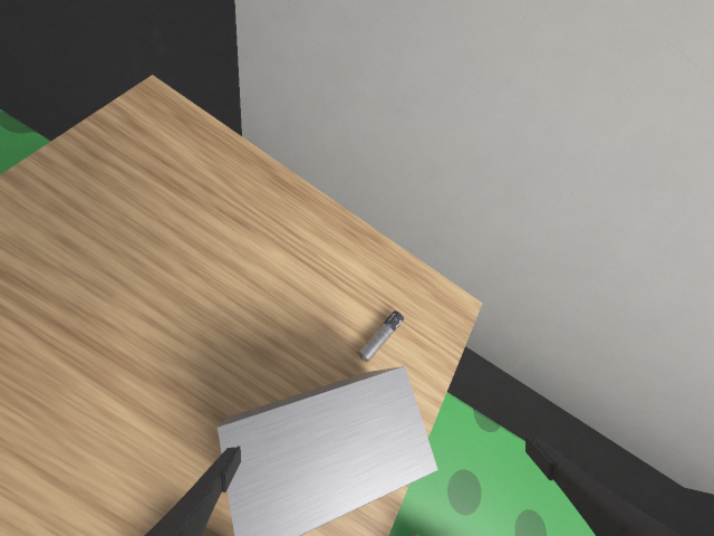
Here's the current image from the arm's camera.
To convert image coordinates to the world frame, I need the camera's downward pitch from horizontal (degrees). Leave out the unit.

64

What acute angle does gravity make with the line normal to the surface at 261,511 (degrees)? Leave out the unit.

0

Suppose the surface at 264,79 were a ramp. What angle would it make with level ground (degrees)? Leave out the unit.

90

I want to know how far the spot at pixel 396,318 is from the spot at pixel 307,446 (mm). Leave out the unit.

116

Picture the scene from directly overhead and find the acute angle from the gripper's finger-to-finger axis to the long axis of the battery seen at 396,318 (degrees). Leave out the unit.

46

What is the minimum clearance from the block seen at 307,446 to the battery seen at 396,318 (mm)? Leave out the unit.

7

